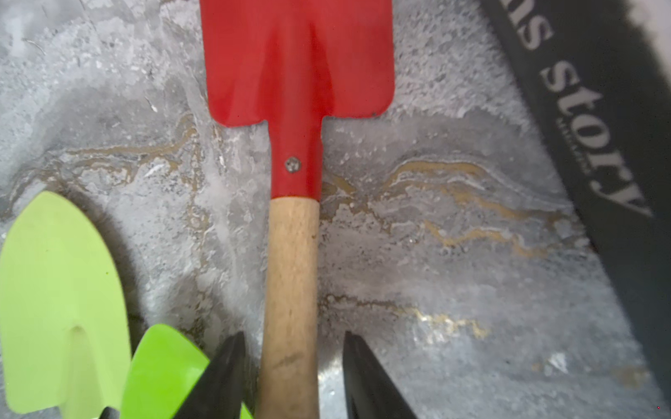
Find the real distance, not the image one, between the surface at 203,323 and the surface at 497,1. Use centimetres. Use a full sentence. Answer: The surface at 203,323 and the surface at 497,1 are 14.9 centimetres apart.
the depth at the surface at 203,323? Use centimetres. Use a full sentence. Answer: In this image, the depth of the surface at 203,323 is roughly 11.8 centimetres.
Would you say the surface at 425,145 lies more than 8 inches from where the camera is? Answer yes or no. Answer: no
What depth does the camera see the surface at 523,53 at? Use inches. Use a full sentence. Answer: In this image, the depth of the surface at 523,53 is roughly 3.3 inches.
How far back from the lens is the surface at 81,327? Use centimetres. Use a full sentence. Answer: Measured from the camera, the surface at 81,327 is 11.9 centimetres away.
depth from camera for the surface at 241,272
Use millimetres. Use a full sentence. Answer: In camera coordinates, the surface at 241,272 has a depth of 114 millimetres.
